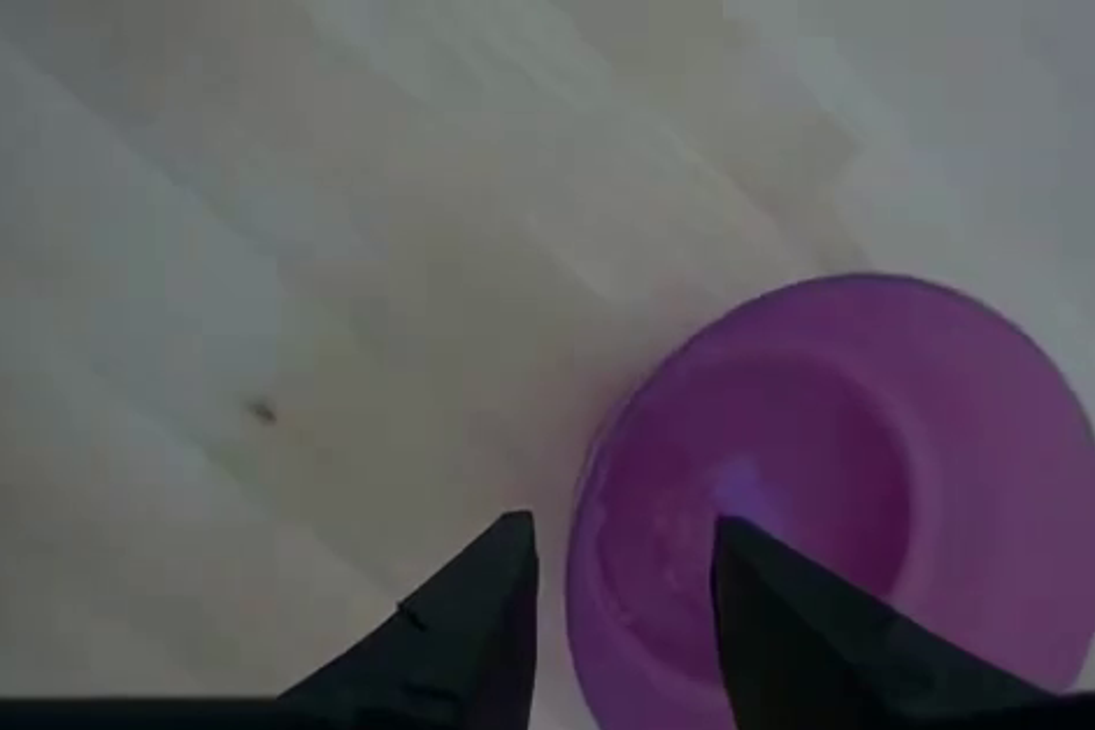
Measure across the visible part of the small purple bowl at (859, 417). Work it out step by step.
Physical size: about 13.3 cm
Edges: (575, 654), (1080, 412)
Size in pixels = sqrt((1080 - 575)^2 + (654 - 412)^2) = 560 px
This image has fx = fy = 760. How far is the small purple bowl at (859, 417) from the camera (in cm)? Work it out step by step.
Depth = focal length * physical size / size in pixels = 760 * 13.3 / 560 = 18.1 cm
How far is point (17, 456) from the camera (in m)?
0.166
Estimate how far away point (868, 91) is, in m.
0.190
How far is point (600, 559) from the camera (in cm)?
18.8
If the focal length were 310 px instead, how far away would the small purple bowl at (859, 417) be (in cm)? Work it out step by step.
Depth = focal length * physical size / size in pixels = 310 * 13.3 / 560 = 7.4 cm
